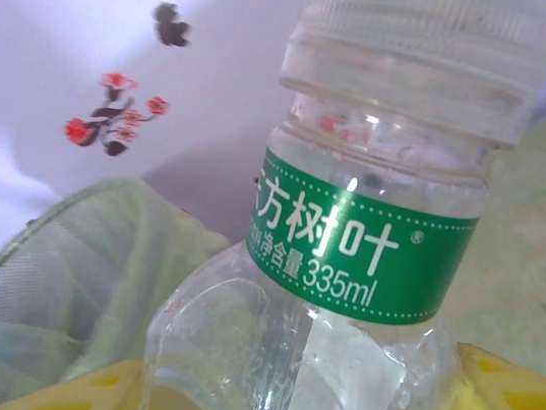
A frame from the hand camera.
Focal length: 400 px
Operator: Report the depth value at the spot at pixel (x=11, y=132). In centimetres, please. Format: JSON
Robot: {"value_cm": 45.3}
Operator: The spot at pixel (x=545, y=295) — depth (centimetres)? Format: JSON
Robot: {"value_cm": 36.7}
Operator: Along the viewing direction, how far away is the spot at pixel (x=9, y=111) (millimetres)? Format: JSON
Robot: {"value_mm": 437}
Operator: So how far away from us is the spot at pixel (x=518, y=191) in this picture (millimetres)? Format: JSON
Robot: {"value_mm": 450}
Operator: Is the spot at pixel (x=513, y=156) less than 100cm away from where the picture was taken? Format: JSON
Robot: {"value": true}
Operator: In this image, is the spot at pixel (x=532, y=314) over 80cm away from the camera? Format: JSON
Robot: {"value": false}
